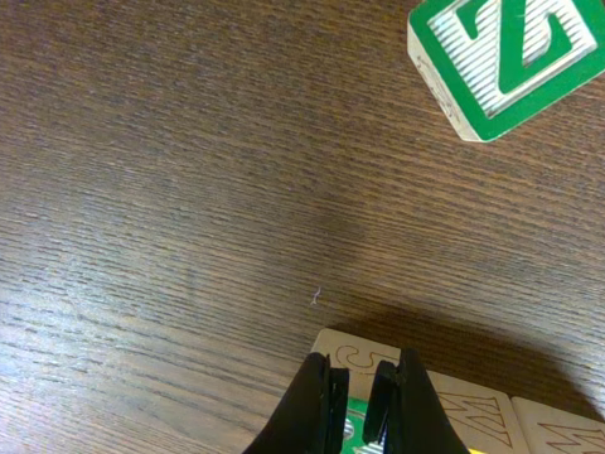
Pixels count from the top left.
- is the camera less than 2 inches away from the spot at (x=543, y=64)
(yes/no)
= No.
- Work out how far the spot at (x=240, y=367) is from the camera's viewpoint. In inches, please. Roughly is fine. Just the number.
= 6
- Camera-to-spot at (x=309, y=343) range? In inches, please. Roughly is fine. Just the number.
= 5
